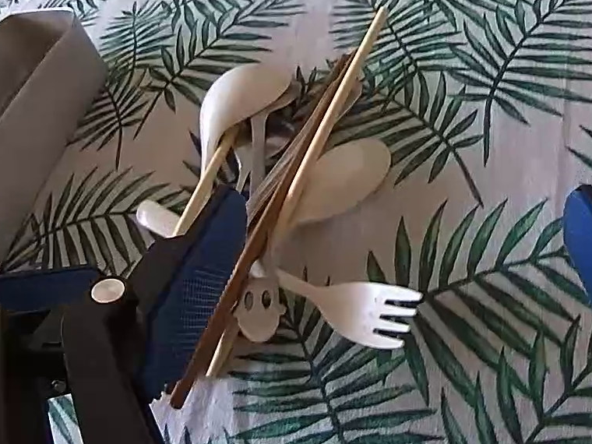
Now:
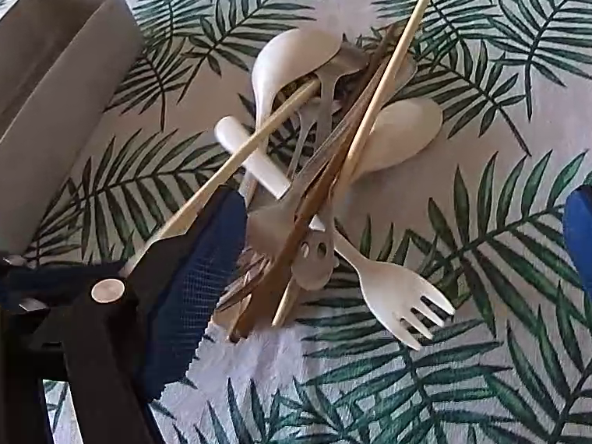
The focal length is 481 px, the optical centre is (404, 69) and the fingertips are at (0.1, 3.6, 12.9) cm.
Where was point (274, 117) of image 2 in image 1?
[213, 160]
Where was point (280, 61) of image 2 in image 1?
[228, 99]
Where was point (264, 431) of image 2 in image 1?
out of view
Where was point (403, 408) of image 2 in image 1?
out of view
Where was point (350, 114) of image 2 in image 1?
[286, 158]
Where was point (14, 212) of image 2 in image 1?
out of view
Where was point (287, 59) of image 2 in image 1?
[235, 97]
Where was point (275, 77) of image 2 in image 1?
[221, 117]
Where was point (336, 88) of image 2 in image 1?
[273, 130]
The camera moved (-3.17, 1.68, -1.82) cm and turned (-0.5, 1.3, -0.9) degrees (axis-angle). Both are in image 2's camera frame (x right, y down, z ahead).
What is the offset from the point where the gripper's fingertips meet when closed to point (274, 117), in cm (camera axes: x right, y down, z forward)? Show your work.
Same point in image 1: (213, 160)
Lens distortion: too large to triangulate
Depth: about 22.6 cm
Right of the camera: about -6.3 cm
Down from the camera: about 2.3 cm
From the fingertips = (right, down, depth) - fingertips = (-6.3, 2.3, 22.6) - (0.1, 3.6, 12.9) = (-6.4, -1.3, 9.7) cm
Between the fingers? no
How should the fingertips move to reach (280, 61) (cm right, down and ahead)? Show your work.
Same point in image 1: (228, 99)
Lens distortion: too large to triangulate
Depth: about 24.7 cm
Right of the camera = (x - centre x) * depth / focal length = (280 - 404) * 24.7 / 481 = -6.4 cm
Down from the camera = (y - centre y) * depth / focal length = (61 - 69) * 24.7 / 481 = -0.4 cm
From the fingertips = (right, down, depth) - fingertips = (-6.4, -0.4, 24.7) - (0.1, 3.6, 12.9) = (-6.5, -4.0, 11.8) cm
Between the fingers? no
